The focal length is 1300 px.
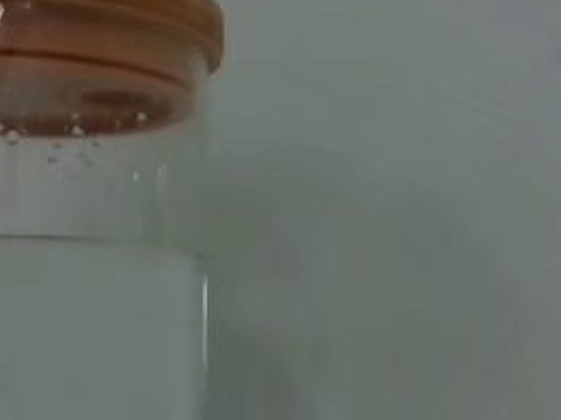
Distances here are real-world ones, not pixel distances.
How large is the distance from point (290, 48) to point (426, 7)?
0.213ft

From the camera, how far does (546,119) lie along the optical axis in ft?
1.673

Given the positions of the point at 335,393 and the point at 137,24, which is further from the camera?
the point at 335,393

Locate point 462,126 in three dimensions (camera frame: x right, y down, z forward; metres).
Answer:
(0.073, -0.033, 0.528)

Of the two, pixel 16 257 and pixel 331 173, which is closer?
pixel 16 257

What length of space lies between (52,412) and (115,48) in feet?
0.398

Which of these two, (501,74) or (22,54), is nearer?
(22,54)

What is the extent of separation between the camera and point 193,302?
46.2cm

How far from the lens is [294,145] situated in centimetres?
56.9

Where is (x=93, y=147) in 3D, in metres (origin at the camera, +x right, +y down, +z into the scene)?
(-0.062, -0.021, 0.438)

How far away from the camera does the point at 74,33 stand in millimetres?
428

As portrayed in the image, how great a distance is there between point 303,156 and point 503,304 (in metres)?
0.113

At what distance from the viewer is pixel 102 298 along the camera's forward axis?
429mm

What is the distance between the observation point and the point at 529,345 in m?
0.504

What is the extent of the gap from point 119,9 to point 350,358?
7.43 inches

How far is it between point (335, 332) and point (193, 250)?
0.106 m

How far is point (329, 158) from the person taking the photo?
0.559 metres

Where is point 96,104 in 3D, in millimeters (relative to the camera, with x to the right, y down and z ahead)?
(-61, -35, 438)

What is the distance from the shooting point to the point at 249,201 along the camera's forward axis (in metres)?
0.579

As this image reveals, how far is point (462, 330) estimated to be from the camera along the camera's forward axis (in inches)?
20.46

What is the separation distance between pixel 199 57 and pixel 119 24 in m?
0.044
